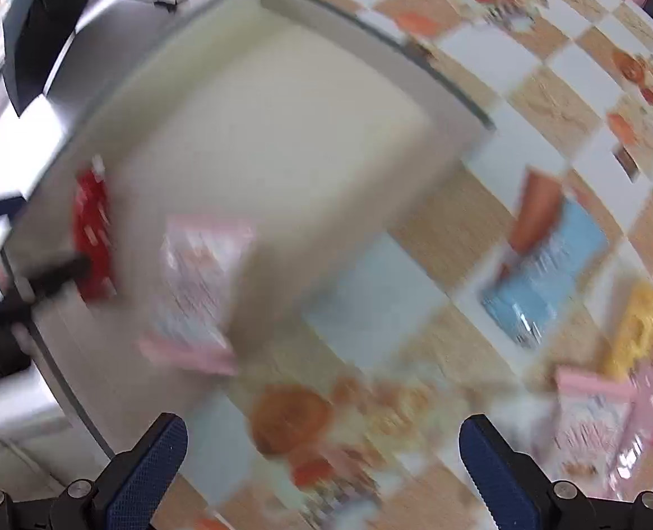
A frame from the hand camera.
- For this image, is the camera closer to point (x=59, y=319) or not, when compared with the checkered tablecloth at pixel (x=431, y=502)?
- no
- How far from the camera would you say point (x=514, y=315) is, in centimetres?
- It's roughly 15.5 centimetres from the lens.
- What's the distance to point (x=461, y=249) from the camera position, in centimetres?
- Depth: 16.4 centimetres.
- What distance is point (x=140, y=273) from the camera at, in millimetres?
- Approximately 176 millimetres.
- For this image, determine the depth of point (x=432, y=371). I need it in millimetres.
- Roughly 157 millimetres.
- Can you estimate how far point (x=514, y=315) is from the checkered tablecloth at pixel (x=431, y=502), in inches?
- About 4.3 inches apart.
